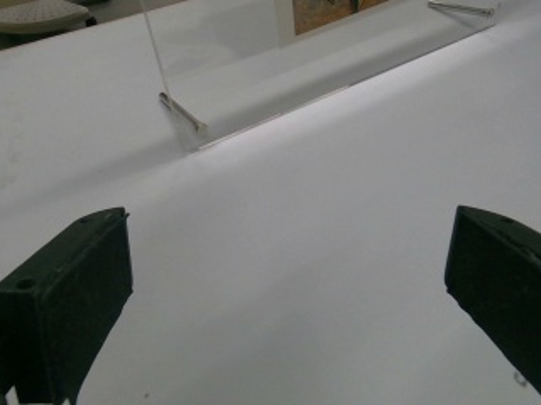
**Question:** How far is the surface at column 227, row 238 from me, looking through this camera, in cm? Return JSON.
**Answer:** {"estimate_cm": 19.9}

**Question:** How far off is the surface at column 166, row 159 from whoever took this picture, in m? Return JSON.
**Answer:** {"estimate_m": 0.237}

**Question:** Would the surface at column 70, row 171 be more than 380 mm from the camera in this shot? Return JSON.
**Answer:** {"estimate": false}

